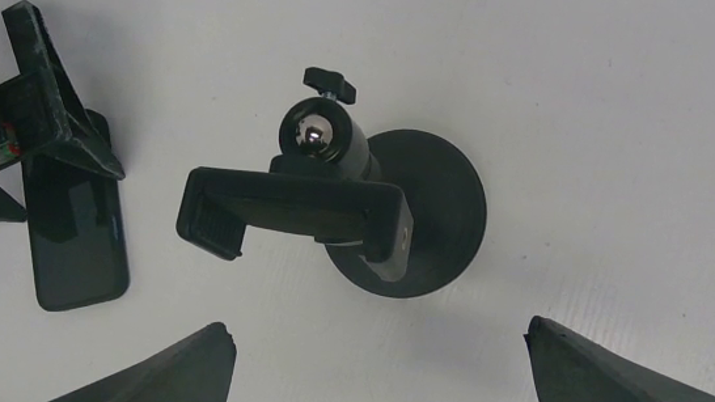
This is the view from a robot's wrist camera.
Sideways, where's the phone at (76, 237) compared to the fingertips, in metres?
0.235 m to the left
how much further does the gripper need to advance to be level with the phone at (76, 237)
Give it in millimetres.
Roughly 184 mm
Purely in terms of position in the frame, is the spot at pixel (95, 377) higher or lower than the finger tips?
Lower
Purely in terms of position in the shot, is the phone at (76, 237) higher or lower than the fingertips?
Higher
